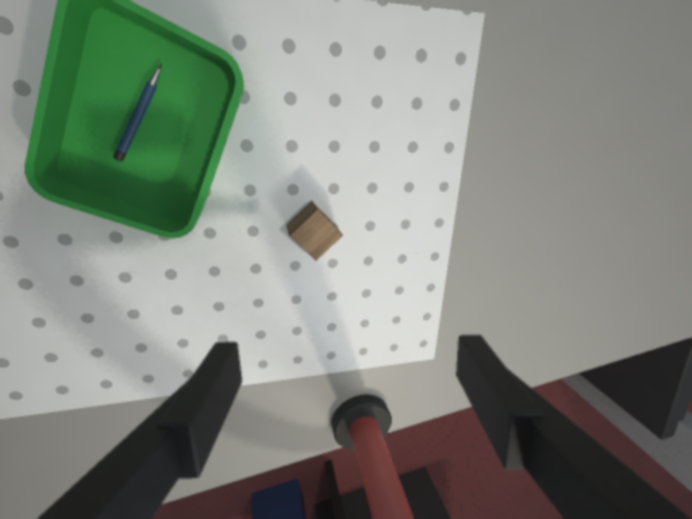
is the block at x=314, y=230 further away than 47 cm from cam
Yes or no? no
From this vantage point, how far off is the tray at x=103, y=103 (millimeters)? 316 mm
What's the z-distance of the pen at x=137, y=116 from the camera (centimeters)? 31.9 cm
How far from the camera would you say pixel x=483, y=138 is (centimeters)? 41.7 cm
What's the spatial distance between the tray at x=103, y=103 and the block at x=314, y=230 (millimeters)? 219 mm
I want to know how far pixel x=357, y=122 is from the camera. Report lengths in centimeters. 37.7 cm
